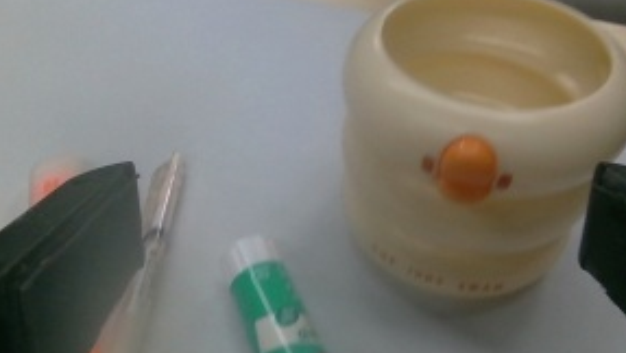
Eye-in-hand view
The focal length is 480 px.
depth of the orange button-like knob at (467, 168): 0.139 m
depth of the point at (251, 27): 0.354 m
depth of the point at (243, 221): 0.235 m
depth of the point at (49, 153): 0.273 m
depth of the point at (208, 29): 0.355 m
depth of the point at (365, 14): 0.362 m
